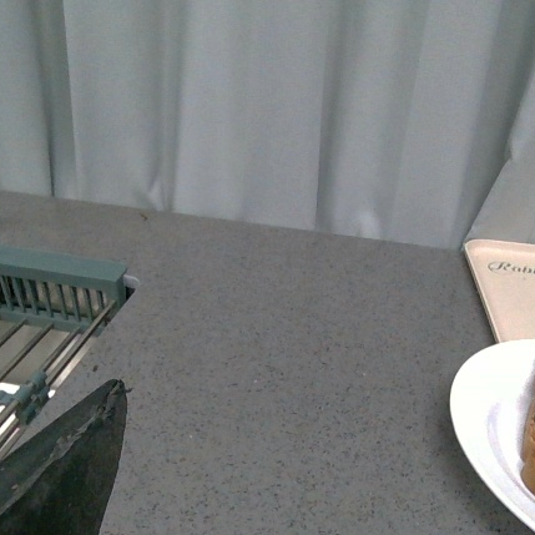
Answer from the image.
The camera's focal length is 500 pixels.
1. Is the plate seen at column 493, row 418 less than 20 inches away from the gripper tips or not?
yes
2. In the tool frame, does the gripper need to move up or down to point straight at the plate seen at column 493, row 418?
down
